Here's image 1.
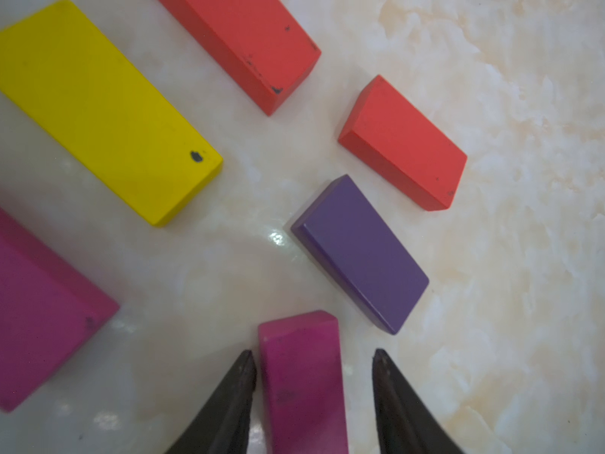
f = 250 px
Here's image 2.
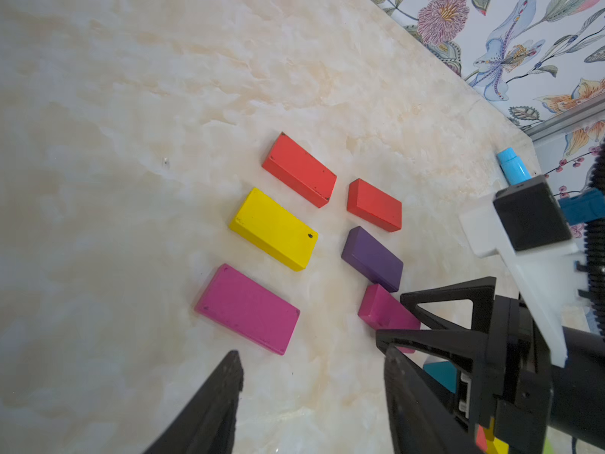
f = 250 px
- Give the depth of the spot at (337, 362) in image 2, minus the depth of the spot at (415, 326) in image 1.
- 7.0 cm.
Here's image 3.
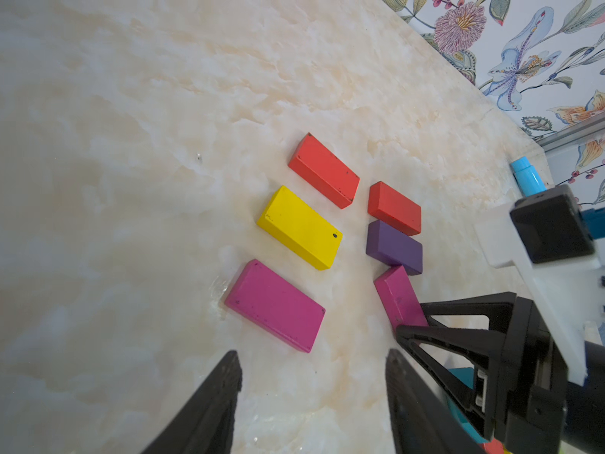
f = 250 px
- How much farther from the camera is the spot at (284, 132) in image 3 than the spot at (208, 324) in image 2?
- 5.4 cm.
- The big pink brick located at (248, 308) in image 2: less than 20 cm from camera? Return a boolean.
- True
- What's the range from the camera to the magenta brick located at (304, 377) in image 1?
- 8.5 cm.
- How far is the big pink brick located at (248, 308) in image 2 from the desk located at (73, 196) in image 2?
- 11.0 cm.
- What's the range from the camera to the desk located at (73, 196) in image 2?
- 14.1 cm.
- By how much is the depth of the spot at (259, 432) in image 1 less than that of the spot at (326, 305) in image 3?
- 9.2 cm.
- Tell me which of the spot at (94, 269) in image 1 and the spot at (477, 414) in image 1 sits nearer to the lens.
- The spot at (94, 269) in image 1.
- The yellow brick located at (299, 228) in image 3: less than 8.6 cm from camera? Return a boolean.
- False
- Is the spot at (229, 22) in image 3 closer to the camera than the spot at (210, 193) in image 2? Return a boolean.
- False
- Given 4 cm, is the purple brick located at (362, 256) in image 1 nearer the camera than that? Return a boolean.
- False
